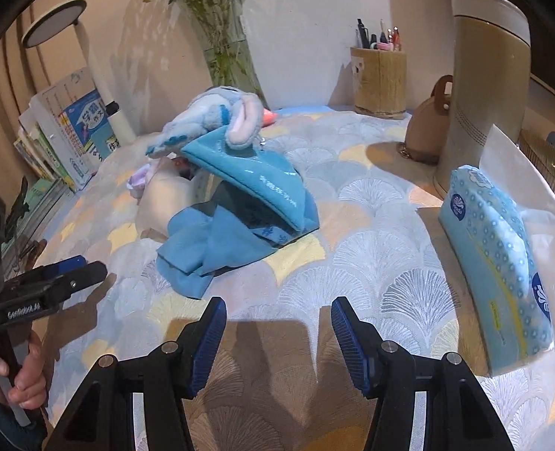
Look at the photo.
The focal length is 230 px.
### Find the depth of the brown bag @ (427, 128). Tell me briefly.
Looks like 7.1 inches.

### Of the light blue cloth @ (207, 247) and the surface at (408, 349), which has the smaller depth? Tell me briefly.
The surface at (408, 349) is in front.

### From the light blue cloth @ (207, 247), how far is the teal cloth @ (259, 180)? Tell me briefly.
It comes to 2.2 inches.

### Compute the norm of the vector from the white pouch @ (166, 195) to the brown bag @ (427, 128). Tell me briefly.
I'd say 9.8 inches.

